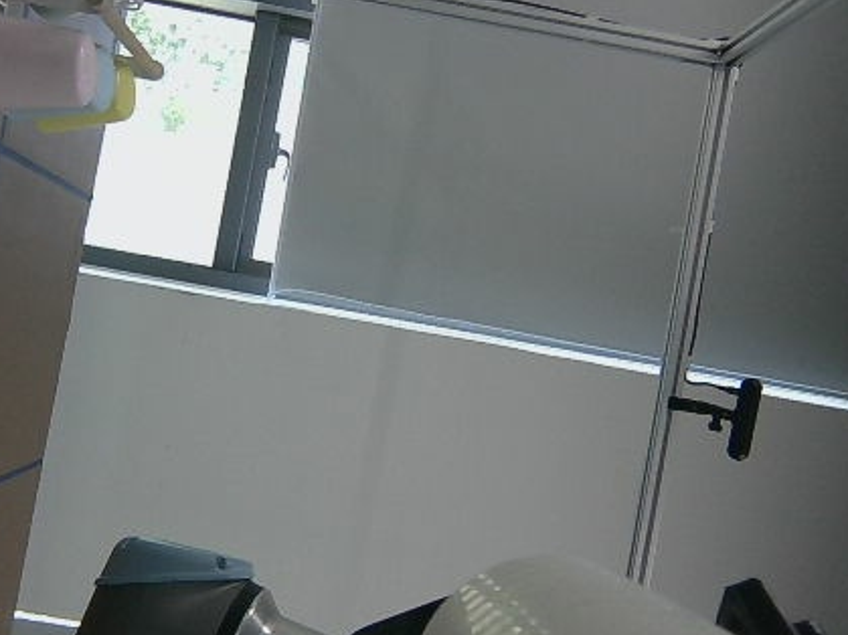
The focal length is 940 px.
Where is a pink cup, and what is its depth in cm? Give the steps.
Position in the image: (25, 63)
Edge pixels: (27, 107), (36, 23)
Size in the image = sqrt((36 - 27)**2 + (107 - 23)**2) = 84 px
True size ~ 6.4 cm
Distance from the camera = focal length * true size / size in the image = 940 * 6.4 / 84 = 71.6 cm
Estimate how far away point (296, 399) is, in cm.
250.8
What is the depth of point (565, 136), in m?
2.606
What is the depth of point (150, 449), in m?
2.495
